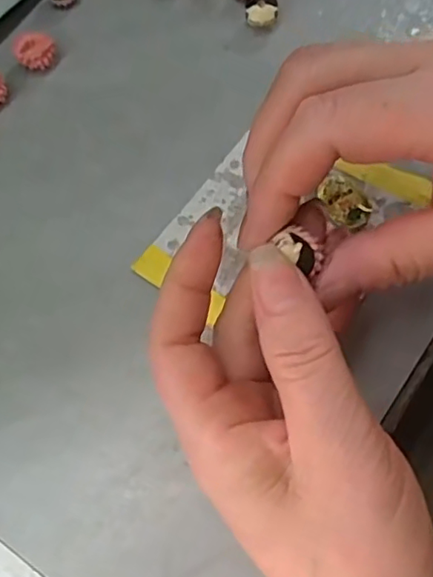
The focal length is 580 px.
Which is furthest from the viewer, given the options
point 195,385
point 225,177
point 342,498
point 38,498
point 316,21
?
point 316,21

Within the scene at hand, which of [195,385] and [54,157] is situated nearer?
[195,385]

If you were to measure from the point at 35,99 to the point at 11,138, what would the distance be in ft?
0.08

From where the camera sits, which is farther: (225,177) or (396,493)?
(225,177)

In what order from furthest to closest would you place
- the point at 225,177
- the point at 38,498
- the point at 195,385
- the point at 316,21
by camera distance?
the point at 316,21 → the point at 225,177 → the point at 38,498 → the point at 195,385

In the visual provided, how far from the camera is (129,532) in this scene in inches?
8.65

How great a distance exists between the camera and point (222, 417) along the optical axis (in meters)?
0.17

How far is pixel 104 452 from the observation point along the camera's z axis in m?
0.23

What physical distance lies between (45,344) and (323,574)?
149 mm

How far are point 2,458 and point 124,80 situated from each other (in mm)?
192

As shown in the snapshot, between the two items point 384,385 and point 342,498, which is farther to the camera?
point 384,385

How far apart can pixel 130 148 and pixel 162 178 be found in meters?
0.03

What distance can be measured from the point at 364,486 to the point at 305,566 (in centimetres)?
3.0

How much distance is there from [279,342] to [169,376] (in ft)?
0.12

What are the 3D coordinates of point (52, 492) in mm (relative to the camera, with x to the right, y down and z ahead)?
(-66, 83, 227)

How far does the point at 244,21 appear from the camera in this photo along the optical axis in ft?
1.00

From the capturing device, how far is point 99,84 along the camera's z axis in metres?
0.30

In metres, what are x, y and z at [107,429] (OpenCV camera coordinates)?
(-0.045, 0.059, 0.234)

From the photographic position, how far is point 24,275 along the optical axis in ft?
0.85

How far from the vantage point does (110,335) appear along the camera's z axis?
0.25 m

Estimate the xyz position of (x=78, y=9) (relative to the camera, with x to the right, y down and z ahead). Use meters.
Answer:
(-0.073, -0.146, 0.315)

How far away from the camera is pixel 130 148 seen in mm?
288

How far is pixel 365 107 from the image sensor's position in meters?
0.16
